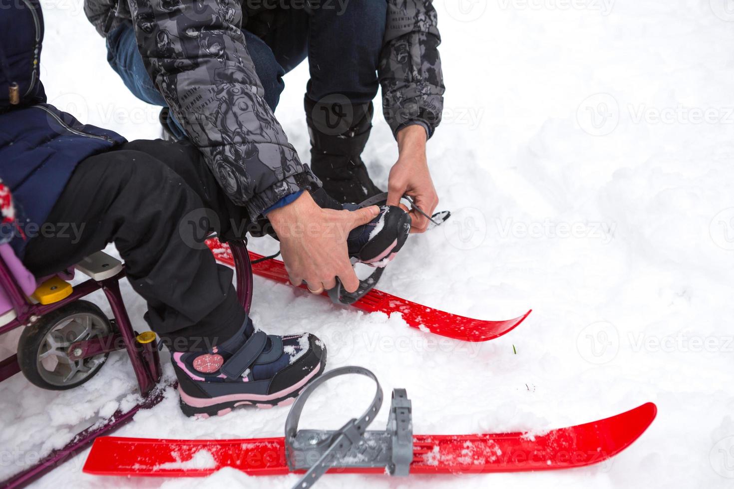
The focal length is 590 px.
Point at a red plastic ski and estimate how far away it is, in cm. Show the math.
Pixel: (427, 451)
Edge pixels: (84, 468), (652, 420)
Apparent size = √((652 − 84)² + (468 − 420)²) = 570 px
True size ≈ 64.5 cm
Distance = focal length × true size / apparent size = 590 × 64.5 / 570 = 66.8 cm
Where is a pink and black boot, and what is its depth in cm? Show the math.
Pixel: (247, 371)
Edge pixels: (178, 387), (325, 353)
Apparent size = √((325 − 178)² + (387 − 353)²) = 151 px
True size ≈ 18.8 cm
Distance = focal length × true size / apparent size = 590 × 18.8 / 151 = 73.5 cm
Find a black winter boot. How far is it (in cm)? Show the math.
Pixel: (340, 149)
Edge pixels: (330, 104), (352, 202)
Apparent size = √((352 − 330)² + (202 − 104)²) = 100 px
True size ≈ 18.2 cm
Distance = focal length × true size / apparent size = 590 × 18.2 / 100 = 107.4 cm
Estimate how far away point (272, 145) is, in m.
0.666
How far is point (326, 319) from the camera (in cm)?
88.3
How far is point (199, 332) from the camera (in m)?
0.688
